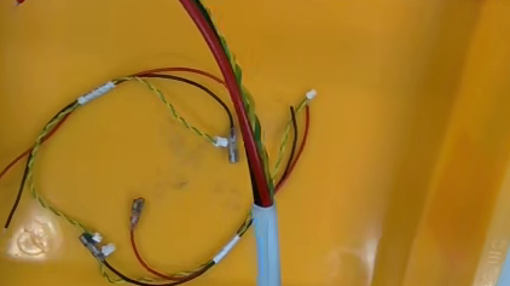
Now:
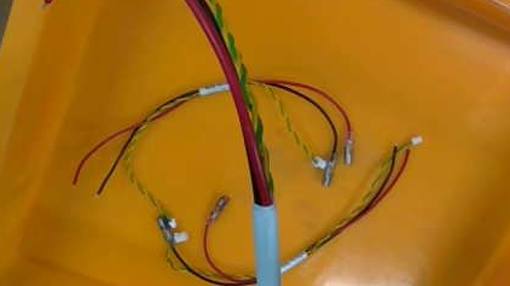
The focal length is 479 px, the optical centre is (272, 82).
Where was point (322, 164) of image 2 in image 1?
[222, 142]
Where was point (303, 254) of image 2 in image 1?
[235, 236]
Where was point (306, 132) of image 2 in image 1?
[197, 114]
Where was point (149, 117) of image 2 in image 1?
[38, 139]
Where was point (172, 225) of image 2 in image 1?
[96, 239]
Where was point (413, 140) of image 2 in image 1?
[308, 95]
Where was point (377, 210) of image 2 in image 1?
[295, 174]
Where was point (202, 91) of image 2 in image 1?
[81, 99]
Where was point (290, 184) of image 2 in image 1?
[199, 169]
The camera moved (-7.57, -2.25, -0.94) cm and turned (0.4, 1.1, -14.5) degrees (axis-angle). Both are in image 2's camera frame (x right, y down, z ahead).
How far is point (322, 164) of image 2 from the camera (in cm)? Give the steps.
In image 1: (222, 142)
Lens distortion: small
Corrected for the turn = (222, 142) rotated by (-0.4, -1.1, 14.5) degrees = (199, 130)
Disparity in x = 199 - 322 = -123 px
Pixels from centre = 199 - 272 = -73 px
Depth = (focal length × move right - pixels from centre × move ahead) / disparity = (479 × (-7.57) - (-73) × (-0.94)) / (-123) = (-3626.03 - 68.62) / (-123) = -3694.65 / (-123) = 30.0 cm
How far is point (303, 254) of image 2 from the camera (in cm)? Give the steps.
In image 1: (235, 236)
Lens distortion: small
Corrected for the turn = (235, 236) rotated by (-0.4, -1.1, 14.5) degrees = (188, 225)
Disparity in x = 188 - 303 = -115 px
Pixels from centre = 188 - 272 = -84 px
Depth = (focal length × move right - pixels from centre × move ahead) / disparity = (479 × (-7.57) - (-84) × (-0.94)) / (-115) = (-3626.03 - 78.96) / (-115) = -3704.99 / (-115) = 32.2 cm
